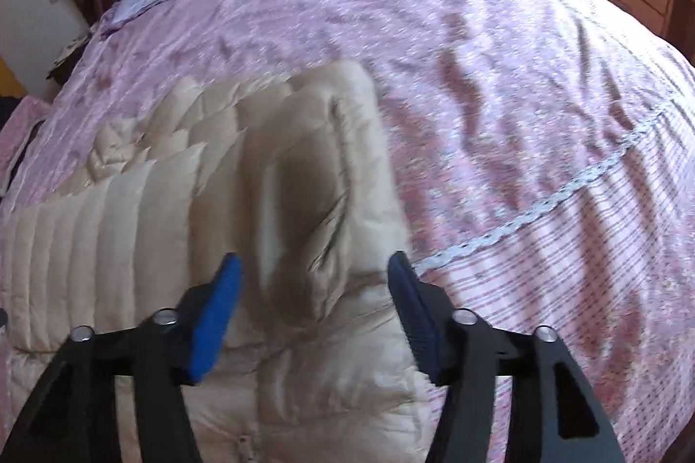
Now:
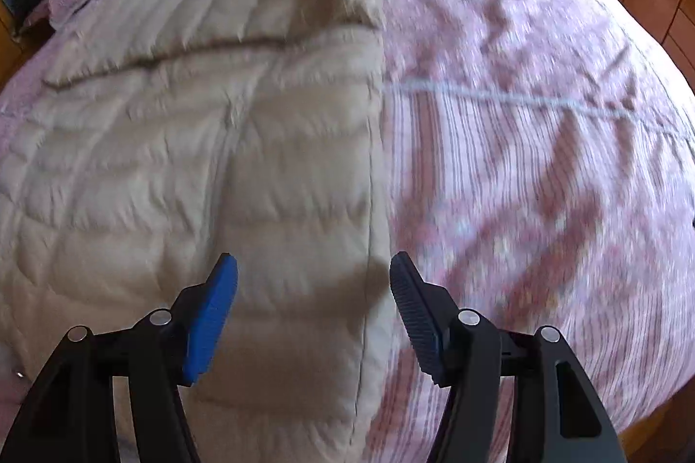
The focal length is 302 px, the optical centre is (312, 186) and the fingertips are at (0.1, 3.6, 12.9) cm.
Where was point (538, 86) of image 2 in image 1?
[542, 172]
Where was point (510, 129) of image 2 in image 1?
[536, 262]
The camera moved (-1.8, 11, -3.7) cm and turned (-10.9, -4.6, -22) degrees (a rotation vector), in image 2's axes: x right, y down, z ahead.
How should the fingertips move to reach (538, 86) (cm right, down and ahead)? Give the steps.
Match in image 1: (542, 172)
Lens distortion: too large to triangulate
Depth by eye ≈ 19.2 cm
Right of the camera ≈ 19.1 cm
Down from the camera ≈ -8.6 cm
Offset = (right, down, depth) − fingertips = (19.1, -8.6, 19.2) − (0.1, 3.6, 12.9) = (19.0, -12.2, 6.3) cm
Would closing now pinch that exact spot? no
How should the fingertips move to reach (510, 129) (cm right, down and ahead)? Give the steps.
Match in image 1: (536, 262)
Lens distortion: too large to triangulate
Depth by eye ≈ 17.5 cm
Right of the camera ≈ 13.9 cm
Down from the camera ≈ -4.0 cm
Offset = (right, down, depth) − fingertips = (13.9, -4.0, 17.5) − (0.1, 3.6, 12.9) = (13.8, -7.6, 4.6) cm
Would closing now pinch that exact spot? no
